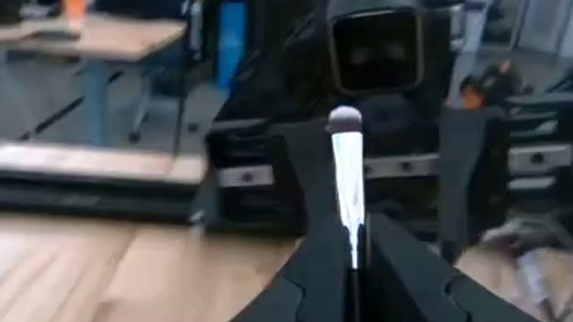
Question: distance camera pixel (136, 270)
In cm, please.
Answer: approximately 43.0 cm

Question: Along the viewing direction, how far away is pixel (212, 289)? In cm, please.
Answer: approximately 41.5 cm

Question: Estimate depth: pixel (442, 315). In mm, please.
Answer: approximately 62 mm

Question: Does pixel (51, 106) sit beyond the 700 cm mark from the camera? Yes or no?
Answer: no

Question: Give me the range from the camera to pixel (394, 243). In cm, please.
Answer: approximately 8.8 cm

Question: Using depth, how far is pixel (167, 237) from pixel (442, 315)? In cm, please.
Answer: approximately 44.5 cm

